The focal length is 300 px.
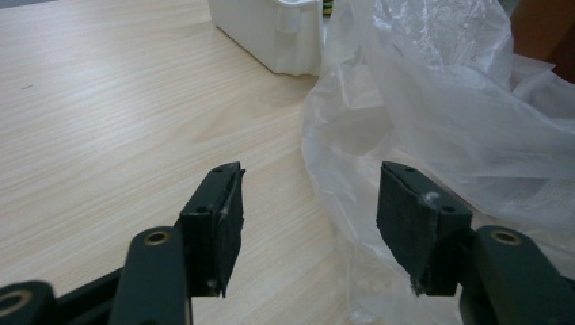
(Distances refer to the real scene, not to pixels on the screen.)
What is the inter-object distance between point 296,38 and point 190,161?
0.471 ft

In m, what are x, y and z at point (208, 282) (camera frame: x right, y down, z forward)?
(-0.020, 0.030, 0.072)

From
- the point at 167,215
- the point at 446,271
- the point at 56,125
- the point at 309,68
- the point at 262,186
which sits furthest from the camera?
the point at 309,68

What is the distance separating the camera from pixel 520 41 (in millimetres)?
144

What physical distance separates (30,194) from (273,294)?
0.571 ft

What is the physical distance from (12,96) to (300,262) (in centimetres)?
28.9

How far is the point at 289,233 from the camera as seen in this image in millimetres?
187

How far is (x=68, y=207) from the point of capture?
7.44 inches

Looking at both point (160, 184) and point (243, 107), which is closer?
point (160, 184)

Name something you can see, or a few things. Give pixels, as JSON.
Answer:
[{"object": "plastic bag", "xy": [434, 122]}]

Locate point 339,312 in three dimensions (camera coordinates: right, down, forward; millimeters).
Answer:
(28, 81, 158)

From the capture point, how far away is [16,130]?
9.11 inches

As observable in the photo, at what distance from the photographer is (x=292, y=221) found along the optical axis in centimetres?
19.3

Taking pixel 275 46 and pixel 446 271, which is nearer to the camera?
pixel 446 271

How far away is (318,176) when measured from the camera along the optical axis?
0.618 feet

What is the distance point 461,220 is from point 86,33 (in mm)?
426

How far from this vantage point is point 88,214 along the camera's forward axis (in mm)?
187

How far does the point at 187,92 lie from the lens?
278 millimetres
